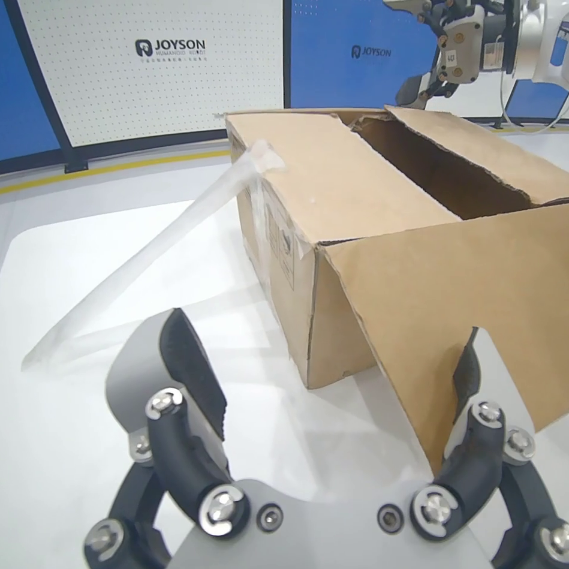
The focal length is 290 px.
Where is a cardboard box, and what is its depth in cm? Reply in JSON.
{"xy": [389, 238], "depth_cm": 15.6}
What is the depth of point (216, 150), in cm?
208.0
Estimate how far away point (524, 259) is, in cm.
16.7
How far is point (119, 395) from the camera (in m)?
0.080
